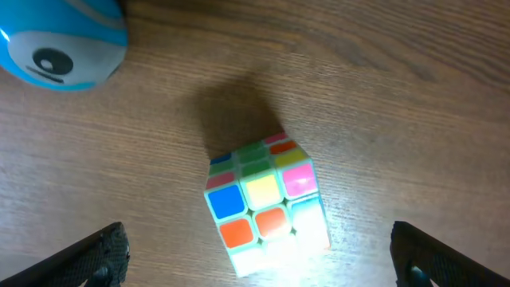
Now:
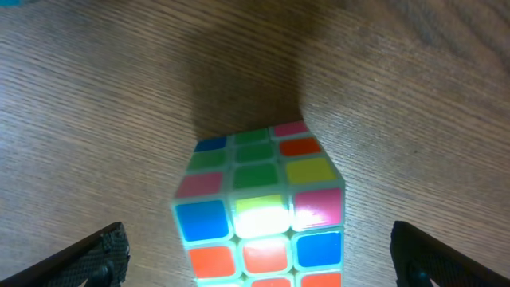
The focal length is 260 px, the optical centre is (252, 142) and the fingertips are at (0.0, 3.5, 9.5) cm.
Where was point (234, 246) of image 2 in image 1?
[250, 218]
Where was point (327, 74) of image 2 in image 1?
[294, 96]
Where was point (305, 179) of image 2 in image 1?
[287, 163]
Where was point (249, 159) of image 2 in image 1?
[250, 160]
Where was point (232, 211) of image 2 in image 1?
[244, 192]
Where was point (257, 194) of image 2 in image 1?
[259, 177]
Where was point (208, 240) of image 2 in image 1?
[232, 216]
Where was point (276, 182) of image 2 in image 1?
[269, 168]
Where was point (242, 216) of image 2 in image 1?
[251, 194]
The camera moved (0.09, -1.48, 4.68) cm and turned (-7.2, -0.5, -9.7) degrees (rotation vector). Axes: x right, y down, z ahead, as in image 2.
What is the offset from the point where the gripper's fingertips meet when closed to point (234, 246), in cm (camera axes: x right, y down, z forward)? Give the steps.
Same point in image 1: (250, 218)
Lens distortion: small
Corrected for the turn = (250, 218) rotated by (7.2, 0.5, 9.7) degrees = (243, 183)
Parallax in y = 183 - 246 = -63 px
Pixels from centre = 183 - 142 = 41 px
Depth = (focal length * move down - pixels from centre * move ahead) / parallax = (260 * (-1.48) - 41 * 4.68) / (-63) = (-384.8 - 191.88) / (-63) = -576.68 / (-63) = 9.2 cm
Right of the camera = (x - centre x) * depth / focal length = (234 - 252) * 9.2 / 260 = -0.6 cm
Down from the camera = (y - centre y) * depth / focal length = (246 - 142) * 9.2 / 260 = 3.7 cm
Offset = (right, down, depth) - fingertips = (-0.6, 3.7, 9.2) - (0.0, 3.5, 9.5) = (-0.6, 0.2, -0.3) cm
Would the fingertips close on that exact spot? yes
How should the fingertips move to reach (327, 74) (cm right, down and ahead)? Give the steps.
Same point in image 1: (294, 96)
Lens distortion: small, but the shift is too small to rely on once the turn is undone
Estimated depth ~ 12.3 cm
Right of the camera = (x - centre x) * depth / focal length = (327 - 252) * 12.3 / 260 = 3.5 cm
Down from the camera = (y - centre y) * depth / focal length = (74 - 142) * 12.3 / 260 = -3.2 cm
Offset = (right, down, depth) - fingertips = (3.5, -3.2, 12.3) - (0.0, 3.5, 9.5) = (3.5, -6.7, 2.8) cm
Would the fingertips close on that exact spot? no
